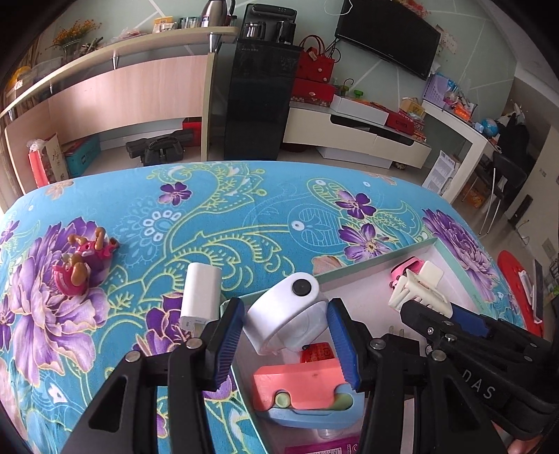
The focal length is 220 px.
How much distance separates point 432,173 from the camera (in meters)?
1.43

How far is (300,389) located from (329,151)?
148.5cm

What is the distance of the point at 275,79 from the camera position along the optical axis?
841 mm

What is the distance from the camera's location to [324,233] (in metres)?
0.25

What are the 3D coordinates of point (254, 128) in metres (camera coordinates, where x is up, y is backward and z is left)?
(0.648, -1.044, 0.158)

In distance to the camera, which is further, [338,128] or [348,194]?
[338,128]

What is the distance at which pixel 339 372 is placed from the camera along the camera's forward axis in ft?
0.35

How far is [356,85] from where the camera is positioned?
123.5 centimetres

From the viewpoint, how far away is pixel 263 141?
43.92 inches

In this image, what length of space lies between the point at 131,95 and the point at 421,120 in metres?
2.23

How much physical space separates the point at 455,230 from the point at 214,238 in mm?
428

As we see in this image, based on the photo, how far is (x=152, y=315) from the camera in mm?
150

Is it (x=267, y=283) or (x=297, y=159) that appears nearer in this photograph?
(x=267, y=283)

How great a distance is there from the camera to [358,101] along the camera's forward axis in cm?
116.7

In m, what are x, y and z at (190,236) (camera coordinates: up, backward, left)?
(0.010, -0.207, 0.096)

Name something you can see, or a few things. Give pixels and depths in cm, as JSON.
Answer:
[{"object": "white charger", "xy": [202, 291], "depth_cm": 13.8}, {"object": "pink-and-blue toy", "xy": [307, 388], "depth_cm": 10.7}, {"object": "black button", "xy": [302, 287], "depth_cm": 10.3}, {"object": "shallow teal-rimmed box", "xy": [367, 267], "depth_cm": 20.4}]

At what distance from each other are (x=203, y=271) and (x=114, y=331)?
10.3 cm

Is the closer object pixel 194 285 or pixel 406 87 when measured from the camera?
pixel 194 285
